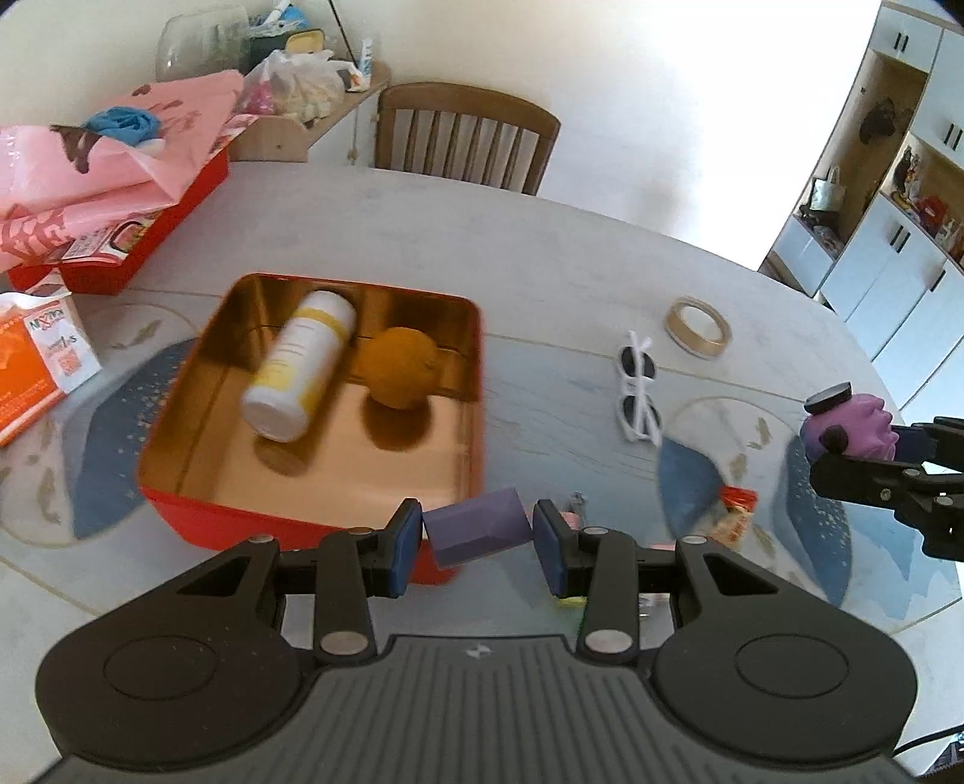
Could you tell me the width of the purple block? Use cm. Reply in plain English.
About 1.8cm.
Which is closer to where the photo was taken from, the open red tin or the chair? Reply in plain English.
The open red tin, by the look of it.
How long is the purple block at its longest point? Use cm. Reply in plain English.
It measures roughly 2.9cm.
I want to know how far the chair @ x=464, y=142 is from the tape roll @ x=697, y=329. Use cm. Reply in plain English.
Around 88.4cm.
